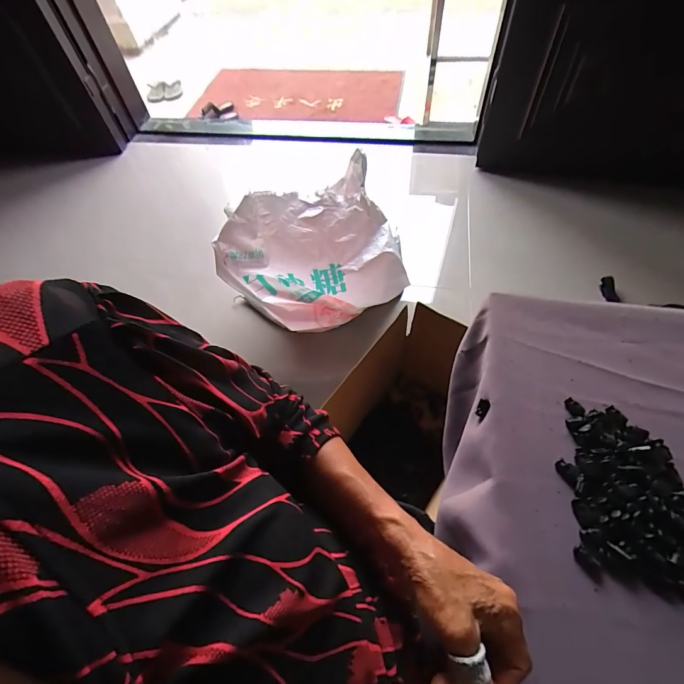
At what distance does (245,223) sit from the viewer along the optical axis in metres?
0.84

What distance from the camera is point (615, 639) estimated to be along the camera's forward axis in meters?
0.30

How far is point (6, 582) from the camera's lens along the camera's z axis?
0.12 m

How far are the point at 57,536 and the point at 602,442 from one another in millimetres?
430

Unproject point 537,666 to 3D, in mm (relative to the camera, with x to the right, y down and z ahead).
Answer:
(153, 253, 293)

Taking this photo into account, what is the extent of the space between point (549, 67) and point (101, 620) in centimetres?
173.9

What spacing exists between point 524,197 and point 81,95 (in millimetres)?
1826

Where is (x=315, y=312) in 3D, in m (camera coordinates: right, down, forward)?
(-0.066, -0.076, 0.952)

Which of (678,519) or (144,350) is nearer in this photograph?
(144,350)

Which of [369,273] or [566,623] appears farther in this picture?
[369,273]

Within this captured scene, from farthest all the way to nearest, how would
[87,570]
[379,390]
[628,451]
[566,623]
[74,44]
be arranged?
[74,44], [379,390], [628,451], [566,623], [87,570]

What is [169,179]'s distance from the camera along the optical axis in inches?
67.30

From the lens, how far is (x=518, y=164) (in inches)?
58.39

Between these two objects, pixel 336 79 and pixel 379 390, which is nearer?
pixel 379 390

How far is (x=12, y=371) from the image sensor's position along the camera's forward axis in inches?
5.63

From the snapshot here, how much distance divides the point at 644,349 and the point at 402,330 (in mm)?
477

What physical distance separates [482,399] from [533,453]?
7.3 centimetres

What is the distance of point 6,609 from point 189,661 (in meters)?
0.08

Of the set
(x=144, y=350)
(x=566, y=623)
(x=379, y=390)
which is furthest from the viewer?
(x=379, y=390)

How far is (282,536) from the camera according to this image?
0.23 metres

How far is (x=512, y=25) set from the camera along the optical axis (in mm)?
1363

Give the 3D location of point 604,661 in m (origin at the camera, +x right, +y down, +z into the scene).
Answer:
(0.204, 0.248, 0.291)

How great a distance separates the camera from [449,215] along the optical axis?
8.786 feet
